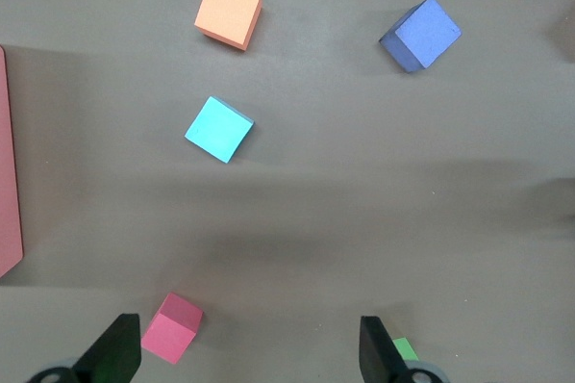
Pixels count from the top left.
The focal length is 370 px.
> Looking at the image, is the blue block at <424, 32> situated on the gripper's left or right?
right
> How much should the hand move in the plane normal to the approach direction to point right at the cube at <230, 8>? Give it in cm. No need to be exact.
left: 4 centimetres / up: 24 centimetres
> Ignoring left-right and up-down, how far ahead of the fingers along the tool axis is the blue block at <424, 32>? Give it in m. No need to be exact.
about 0.29 metres
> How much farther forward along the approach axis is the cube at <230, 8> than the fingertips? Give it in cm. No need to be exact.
about 28 centimetres
